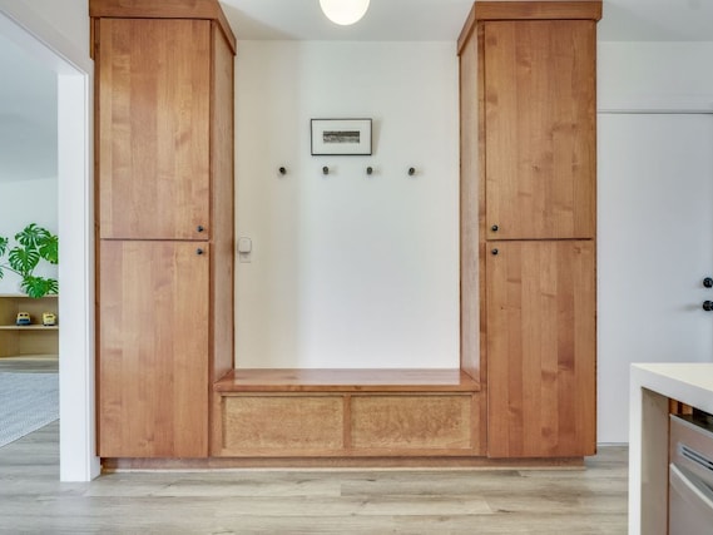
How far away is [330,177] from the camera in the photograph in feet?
9.03

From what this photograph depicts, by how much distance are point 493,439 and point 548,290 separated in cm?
81

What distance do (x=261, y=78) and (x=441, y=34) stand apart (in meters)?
1.09

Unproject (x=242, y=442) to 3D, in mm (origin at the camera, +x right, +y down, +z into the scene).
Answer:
(-584, 902, 2366)

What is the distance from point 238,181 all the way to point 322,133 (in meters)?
0.58

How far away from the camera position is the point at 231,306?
2697mm

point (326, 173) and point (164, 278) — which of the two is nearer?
point (164, 278)

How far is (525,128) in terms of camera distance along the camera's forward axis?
2.30 meters

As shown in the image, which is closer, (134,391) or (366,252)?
(134,391)

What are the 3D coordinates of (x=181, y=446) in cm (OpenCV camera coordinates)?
(-88, 91, 233)

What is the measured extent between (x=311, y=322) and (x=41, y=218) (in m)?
5.30

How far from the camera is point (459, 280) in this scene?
270 centimetres

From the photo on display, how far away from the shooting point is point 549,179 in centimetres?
229

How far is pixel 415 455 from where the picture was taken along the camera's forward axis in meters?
2.34

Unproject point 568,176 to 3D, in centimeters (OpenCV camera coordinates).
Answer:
(108, -47, 229)

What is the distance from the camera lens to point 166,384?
232 cm

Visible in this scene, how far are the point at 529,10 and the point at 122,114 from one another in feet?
6.95

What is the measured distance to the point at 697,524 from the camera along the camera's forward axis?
834mm

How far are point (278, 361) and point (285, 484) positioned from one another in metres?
0.72

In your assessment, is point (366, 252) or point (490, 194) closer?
point (490, 194)

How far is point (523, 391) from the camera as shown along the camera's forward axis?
7.52ft
